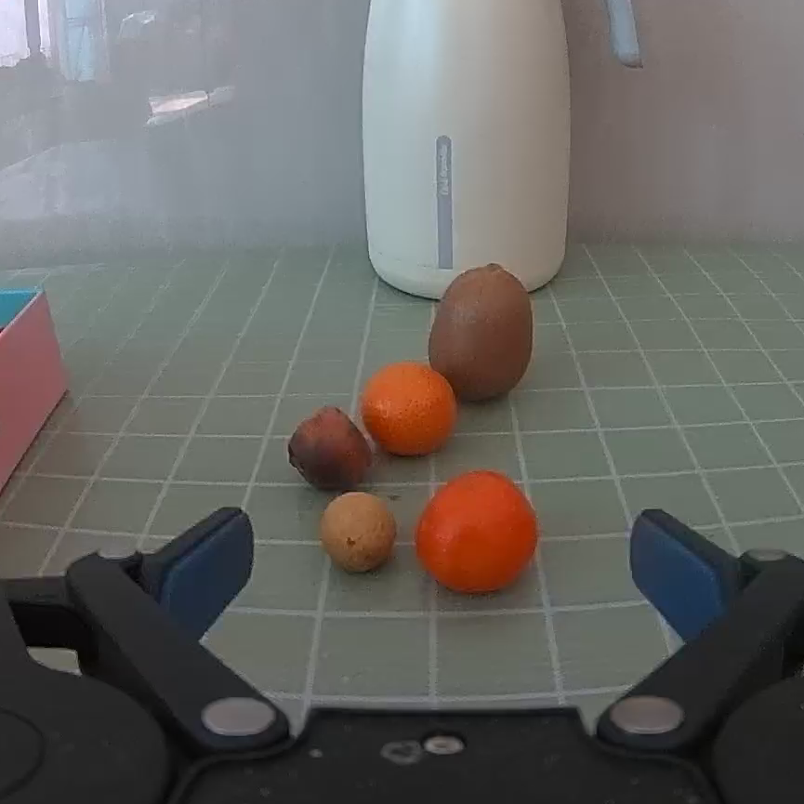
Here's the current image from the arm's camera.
> If someone viewed this photo upside down, would the small tan fruit at (358, 533) look lower than the kiwi to them?
no
> Which way would a fan aimed from the kiwi at the small tan fruit at (358, 533) push the air, left or right as seen by the camera?
left
> If a report wrongly lists one of the kiwi or the small tan fruit at (358, 533) as the larger, which one does it list?
the small tan fruit
> To crop this photo so the kiwi is cut out but the small tan fruit at (358, 533) stays in, which side should be trimmed: right or left?
right
> If this photo were turned upside down, which would then appear higher in it: the kiwi or the small tan fruit at (358, 533)?
the small tan fruit
> Would someone be mistaken to describe the kiwi as bigger than the small tan fruit at (358, 533)?
no
